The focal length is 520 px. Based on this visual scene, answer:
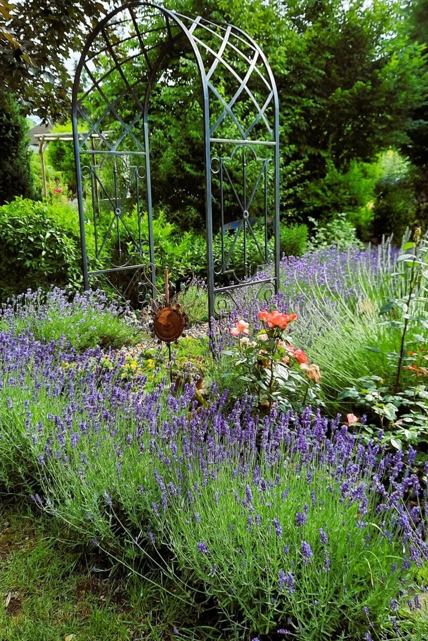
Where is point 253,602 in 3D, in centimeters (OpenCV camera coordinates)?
(12, 80, 155)

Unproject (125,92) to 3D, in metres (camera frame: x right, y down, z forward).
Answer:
(-0.78, -2.00, 4.50)

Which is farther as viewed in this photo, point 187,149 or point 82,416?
point 187,149

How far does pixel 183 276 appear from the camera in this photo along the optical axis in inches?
237

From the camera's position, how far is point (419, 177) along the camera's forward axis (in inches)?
378

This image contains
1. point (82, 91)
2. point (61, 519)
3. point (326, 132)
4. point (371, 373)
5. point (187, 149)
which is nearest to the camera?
point (61, 519)

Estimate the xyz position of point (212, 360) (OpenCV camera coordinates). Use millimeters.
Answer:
(-8, 234, 3122)

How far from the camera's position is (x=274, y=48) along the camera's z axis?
23.9 feet

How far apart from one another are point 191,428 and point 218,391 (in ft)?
1.71

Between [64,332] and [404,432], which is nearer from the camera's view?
[404,432]

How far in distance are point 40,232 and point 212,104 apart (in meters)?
3.28

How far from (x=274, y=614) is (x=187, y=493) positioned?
467 millimetres

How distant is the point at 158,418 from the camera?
2351 millimetres

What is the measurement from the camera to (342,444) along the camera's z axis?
6.23 feet

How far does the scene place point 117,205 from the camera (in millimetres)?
4583

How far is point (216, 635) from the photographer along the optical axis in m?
1.70

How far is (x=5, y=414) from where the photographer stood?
8.01 feet

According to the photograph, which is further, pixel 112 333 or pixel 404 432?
pixel 112 333

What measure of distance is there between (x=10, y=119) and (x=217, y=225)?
379cm

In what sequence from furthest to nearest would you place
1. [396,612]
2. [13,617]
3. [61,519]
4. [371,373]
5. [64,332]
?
[64,332], [371,373], [61,519], [13,617], [396,612]

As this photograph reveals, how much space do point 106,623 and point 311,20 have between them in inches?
374

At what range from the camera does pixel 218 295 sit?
389cm

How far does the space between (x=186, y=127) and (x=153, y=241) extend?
2.69m
